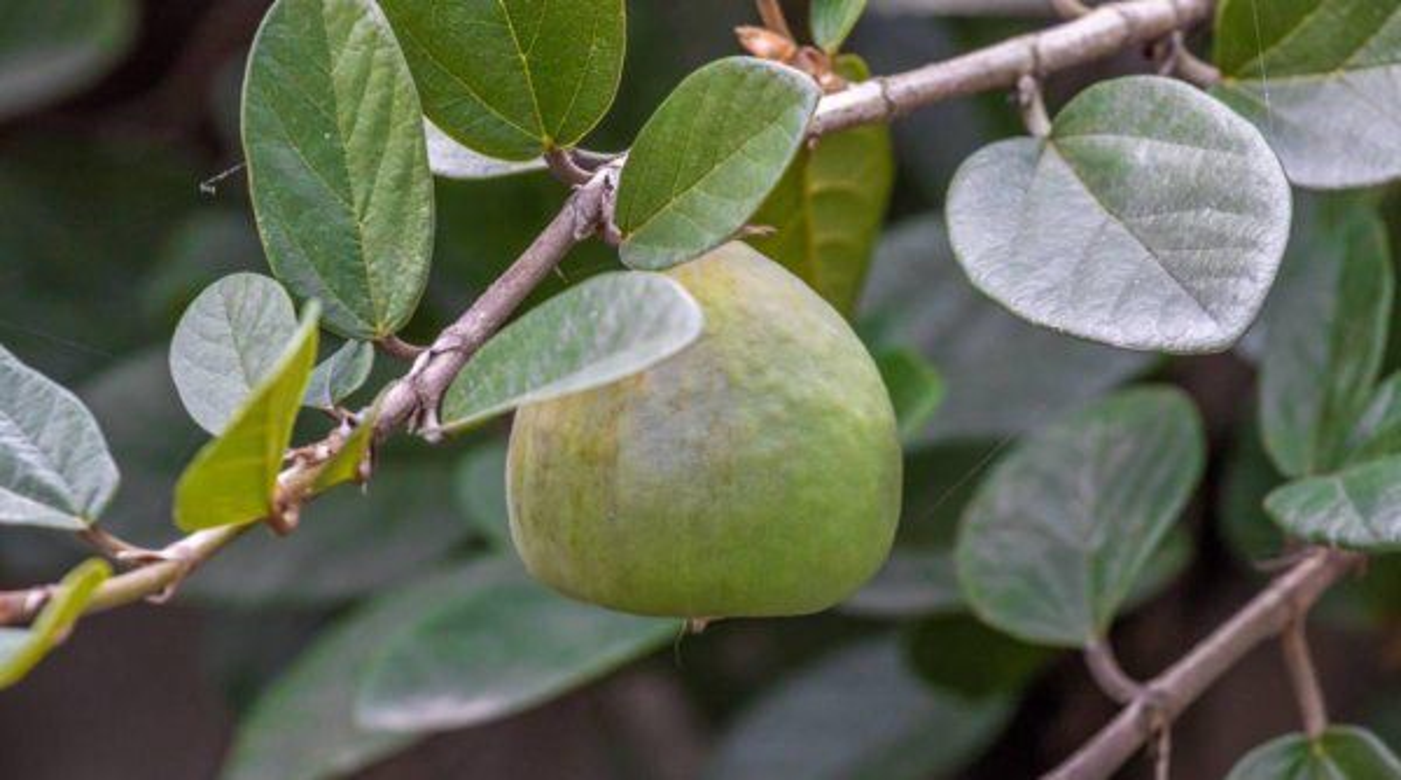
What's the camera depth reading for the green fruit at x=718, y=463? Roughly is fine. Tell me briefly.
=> Somewhere near 41cm.
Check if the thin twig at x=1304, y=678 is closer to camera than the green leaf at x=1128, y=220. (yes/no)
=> no
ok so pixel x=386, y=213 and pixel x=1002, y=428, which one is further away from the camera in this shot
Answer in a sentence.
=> The more distant is pixel x=1002, y=428.
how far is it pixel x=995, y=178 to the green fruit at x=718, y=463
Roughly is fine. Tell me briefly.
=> Around 9cm.
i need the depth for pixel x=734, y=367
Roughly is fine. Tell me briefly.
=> Roughly 42cm.
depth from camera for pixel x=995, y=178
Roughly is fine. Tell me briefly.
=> Maybe 47cm.
